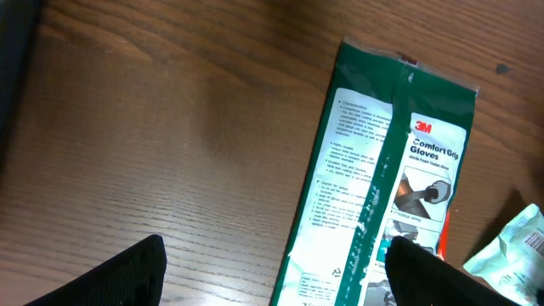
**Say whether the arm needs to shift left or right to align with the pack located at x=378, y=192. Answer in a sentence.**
Relative to the gripper, the pack located at x=378, y=192 is on the right.

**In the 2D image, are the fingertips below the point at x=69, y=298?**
No.

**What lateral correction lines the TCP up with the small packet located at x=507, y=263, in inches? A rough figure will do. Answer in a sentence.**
The lateral move that lines the hand up with the small packet located at x=507, y=263 is 9 in to the right.

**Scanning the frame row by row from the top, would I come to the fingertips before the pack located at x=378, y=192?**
No.

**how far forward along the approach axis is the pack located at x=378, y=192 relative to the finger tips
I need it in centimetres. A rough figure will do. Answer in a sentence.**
Along where the gripper points, the separation between its tips and the pack located at x=378, y=192 is 13 cm.

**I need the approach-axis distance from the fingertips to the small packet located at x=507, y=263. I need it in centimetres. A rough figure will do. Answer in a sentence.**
The remaining forward travel before the fingers are even with the small packet located at x=507, y=263 is 12 cm.

